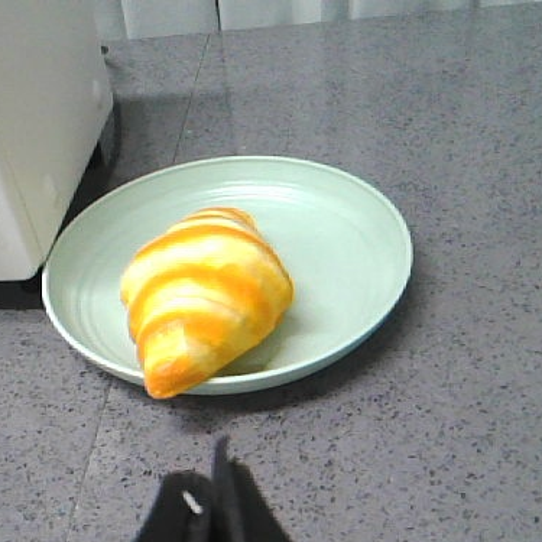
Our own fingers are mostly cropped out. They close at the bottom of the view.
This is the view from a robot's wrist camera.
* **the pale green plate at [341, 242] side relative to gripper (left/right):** Right
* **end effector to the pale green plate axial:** 30.0cm
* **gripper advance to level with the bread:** 20.1cm
